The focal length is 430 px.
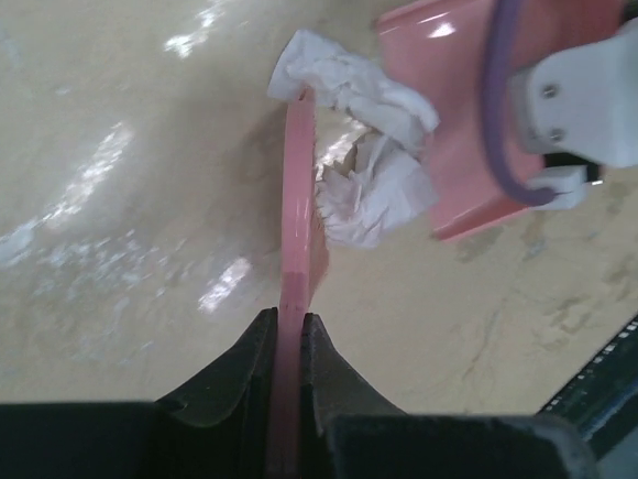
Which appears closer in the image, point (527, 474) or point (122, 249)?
point (527, 474)

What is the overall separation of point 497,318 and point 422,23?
0.22 metres

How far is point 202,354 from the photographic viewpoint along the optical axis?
28.2cm

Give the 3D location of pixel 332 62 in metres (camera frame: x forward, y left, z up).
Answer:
(0.234, -0.007, 0.096)

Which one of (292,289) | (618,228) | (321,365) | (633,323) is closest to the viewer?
(321,365)

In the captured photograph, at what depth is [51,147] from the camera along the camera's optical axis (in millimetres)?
218

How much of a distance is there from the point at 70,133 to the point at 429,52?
0.20m

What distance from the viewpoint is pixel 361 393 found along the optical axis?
81 mm

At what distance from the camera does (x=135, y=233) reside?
24.4 cm

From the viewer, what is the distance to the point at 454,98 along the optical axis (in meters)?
0.26

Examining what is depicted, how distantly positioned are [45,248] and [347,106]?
0.19 m

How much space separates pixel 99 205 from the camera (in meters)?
0.23

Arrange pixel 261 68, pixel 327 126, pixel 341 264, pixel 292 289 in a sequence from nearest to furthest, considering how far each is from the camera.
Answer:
pixel 292 289 → pixel 261 68 → pixel 327 126 → pixel 341 264

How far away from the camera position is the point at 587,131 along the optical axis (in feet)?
0.59

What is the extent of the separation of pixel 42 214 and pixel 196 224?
0.265 feet

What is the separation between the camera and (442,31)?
0.24 m

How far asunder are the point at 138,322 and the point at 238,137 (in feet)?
0.42

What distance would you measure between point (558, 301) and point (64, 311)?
358mm

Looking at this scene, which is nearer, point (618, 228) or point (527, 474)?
point (527, 474)

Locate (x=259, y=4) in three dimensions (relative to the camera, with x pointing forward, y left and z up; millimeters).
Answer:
(219, 31, 119)

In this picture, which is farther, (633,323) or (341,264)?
(633,323)

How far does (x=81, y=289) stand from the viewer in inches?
9.72

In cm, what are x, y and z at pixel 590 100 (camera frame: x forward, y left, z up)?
(17.4, -10.9, 5.6)
